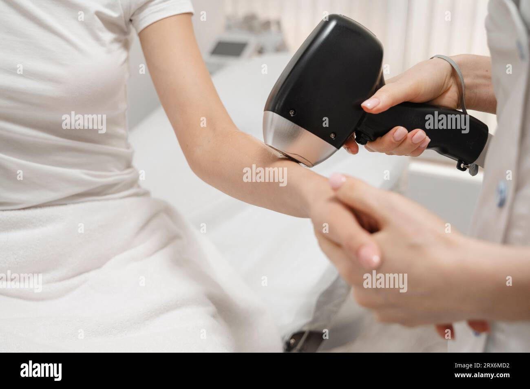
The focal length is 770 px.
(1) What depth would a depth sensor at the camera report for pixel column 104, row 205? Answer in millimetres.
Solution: Roughly 888 mm
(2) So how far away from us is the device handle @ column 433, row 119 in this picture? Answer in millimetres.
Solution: Roughly 796 mm
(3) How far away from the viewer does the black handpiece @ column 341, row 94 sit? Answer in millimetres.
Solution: Roughly 735 mm
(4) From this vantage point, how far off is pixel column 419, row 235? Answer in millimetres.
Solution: Roughly 617 mm
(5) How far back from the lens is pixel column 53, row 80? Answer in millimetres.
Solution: Roughly 838 mm
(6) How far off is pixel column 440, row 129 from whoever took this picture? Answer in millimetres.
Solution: Roughly 796 mm
